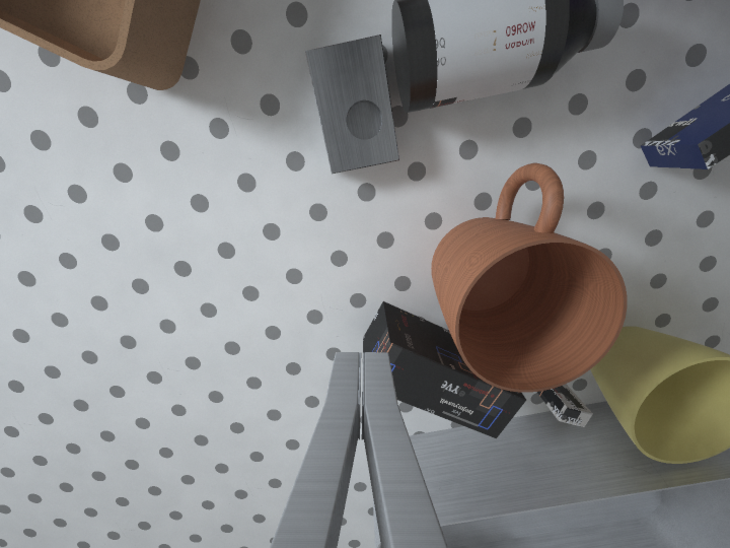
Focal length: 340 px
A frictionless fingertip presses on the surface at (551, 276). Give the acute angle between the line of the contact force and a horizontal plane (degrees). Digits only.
5
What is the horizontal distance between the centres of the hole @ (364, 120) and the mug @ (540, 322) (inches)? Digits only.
5.6
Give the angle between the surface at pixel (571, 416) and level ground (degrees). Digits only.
0
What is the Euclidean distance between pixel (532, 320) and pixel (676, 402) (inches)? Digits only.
6.3
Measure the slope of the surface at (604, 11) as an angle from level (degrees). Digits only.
1
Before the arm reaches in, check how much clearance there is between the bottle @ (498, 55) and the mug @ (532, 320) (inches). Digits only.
1.8
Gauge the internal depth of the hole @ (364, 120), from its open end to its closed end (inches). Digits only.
0.4
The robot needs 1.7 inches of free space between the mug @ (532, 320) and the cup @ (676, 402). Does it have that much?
Yes.
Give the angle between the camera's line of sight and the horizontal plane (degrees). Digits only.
70
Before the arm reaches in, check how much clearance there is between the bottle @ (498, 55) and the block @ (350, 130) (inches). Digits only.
0.3
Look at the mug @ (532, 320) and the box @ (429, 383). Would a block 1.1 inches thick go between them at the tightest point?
No.
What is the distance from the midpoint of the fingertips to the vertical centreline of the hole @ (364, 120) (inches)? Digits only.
4.0
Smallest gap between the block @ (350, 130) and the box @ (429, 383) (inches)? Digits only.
4.3
